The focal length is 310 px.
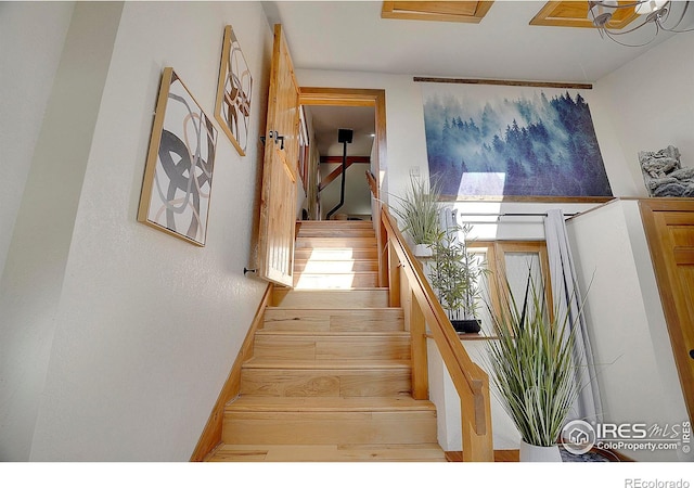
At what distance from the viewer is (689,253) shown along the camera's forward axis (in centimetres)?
204

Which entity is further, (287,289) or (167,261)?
(287,289)

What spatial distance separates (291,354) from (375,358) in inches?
22.7

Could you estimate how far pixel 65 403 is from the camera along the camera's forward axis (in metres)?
0.76

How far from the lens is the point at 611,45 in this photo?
2877 millimetres

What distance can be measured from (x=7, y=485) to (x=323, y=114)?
216 inches

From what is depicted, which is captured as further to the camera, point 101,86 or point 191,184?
point 191,184

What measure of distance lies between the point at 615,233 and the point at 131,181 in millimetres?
2818

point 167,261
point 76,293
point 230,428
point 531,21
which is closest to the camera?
point 76,293

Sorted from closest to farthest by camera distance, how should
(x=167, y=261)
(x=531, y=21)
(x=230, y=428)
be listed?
(x=167, y=261)
(x=230, y=428)
(x=531, y=21)

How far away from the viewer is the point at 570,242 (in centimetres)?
262

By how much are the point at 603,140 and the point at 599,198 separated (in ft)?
2.20

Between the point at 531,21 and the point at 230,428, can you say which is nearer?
the point at 230,428

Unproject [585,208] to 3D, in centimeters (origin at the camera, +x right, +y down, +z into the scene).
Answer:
(227, -34, 296)

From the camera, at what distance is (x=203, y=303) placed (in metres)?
1.46

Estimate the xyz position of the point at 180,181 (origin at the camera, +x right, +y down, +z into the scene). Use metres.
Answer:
(-0.65, -0.25, 1.22)

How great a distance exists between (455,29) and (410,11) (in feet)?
1.56

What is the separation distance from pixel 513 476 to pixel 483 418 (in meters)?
0.35

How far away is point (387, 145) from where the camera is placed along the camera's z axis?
3.11 meters

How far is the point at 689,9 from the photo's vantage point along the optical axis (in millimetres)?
2473

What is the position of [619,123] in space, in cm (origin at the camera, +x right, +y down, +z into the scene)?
(276, -123, 315)

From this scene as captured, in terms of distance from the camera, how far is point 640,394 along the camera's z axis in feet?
6.42

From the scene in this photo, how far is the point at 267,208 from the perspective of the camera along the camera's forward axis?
2.00 meters
